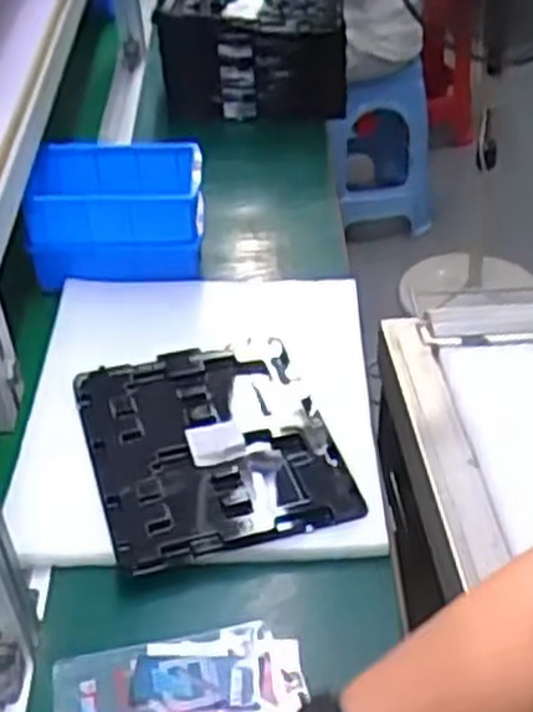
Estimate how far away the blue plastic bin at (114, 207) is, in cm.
112.1
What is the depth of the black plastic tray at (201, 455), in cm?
90.5
